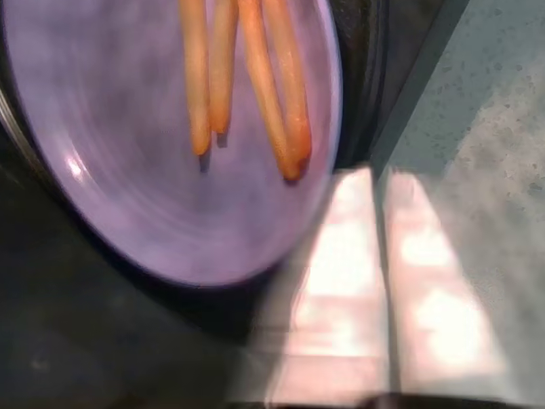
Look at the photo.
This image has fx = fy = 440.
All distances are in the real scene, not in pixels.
Query: What's the length of the vector from point column 245, row 98 to point column 211, row 326? Reply in plain English.
Result: It comes to 16.4 cm.
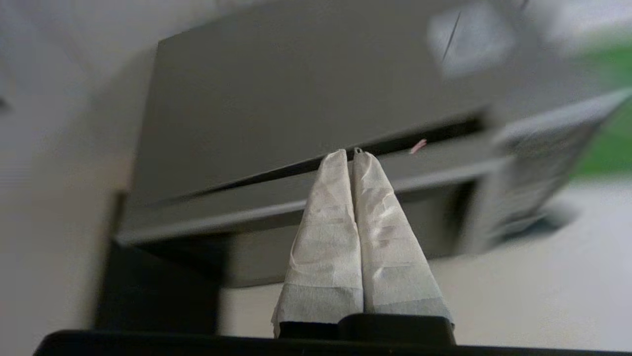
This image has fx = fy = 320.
Query: What's the length of the vector from point column 201, row 145 to point column 420, row 19? Reply in plain English.
Result: It comes to 29.3 cm.
